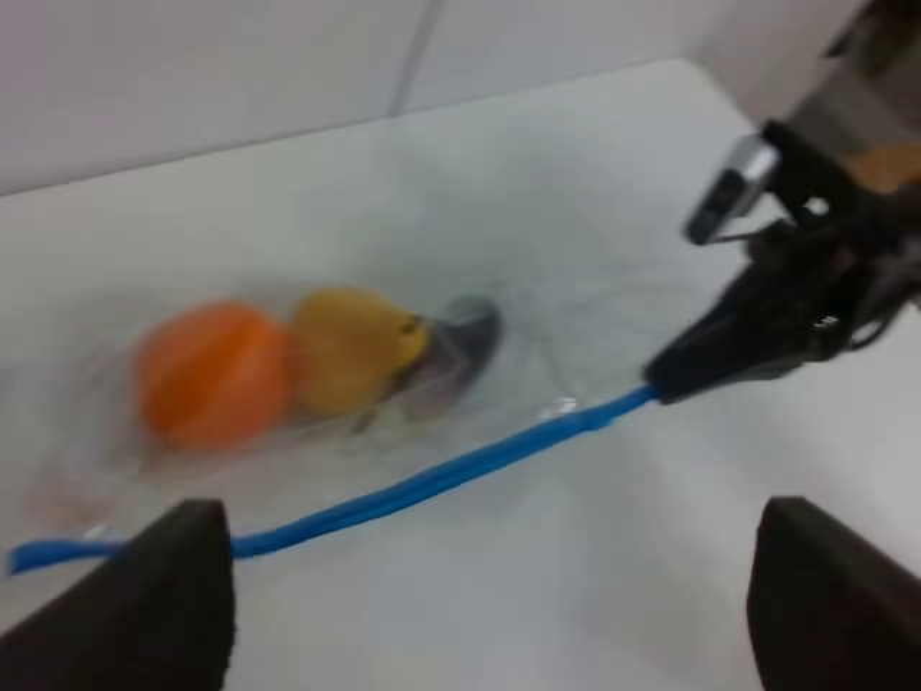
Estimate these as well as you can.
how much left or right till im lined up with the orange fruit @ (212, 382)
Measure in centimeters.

Something like 13.2 cm to the left.

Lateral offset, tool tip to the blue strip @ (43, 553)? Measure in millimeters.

I'd say 198 mm to the left.

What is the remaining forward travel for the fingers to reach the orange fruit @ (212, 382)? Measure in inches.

Close to 11.9 in.

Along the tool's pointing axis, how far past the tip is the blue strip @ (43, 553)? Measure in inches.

Something like 9.3 in.

